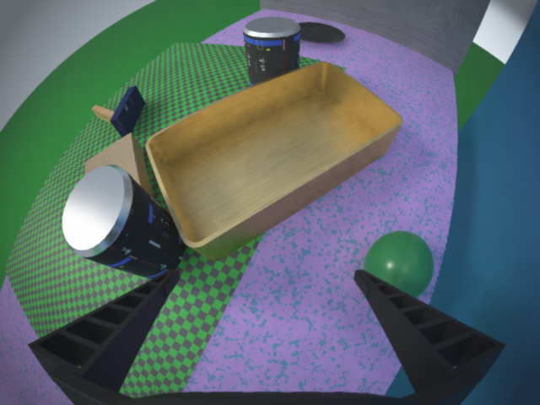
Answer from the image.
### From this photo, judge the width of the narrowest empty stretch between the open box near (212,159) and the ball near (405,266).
Approximately 0.073 m.

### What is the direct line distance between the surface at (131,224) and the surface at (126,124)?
Approximately 0.241 m.

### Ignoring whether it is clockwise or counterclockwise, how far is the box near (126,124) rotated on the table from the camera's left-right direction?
Approximately 89°.

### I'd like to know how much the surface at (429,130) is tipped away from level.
Approximately 0°.

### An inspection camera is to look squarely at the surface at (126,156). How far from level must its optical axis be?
Approximately 90°.

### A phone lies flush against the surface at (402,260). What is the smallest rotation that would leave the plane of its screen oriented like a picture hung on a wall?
Approximately 67°.

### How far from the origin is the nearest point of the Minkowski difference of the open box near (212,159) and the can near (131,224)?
Approximately 0.007 m.

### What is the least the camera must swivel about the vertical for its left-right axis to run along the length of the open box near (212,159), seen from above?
Approximately 33°.

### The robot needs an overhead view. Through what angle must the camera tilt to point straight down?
Approximately 25°.

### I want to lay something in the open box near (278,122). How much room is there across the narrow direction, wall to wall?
Approximately 0.136 m.

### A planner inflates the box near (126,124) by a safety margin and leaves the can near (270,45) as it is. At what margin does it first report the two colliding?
Approximately 0.189 m.

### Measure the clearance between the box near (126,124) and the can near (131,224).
Approximately 0.156 m.

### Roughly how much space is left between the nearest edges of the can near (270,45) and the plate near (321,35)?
Approximately 0.141 m.

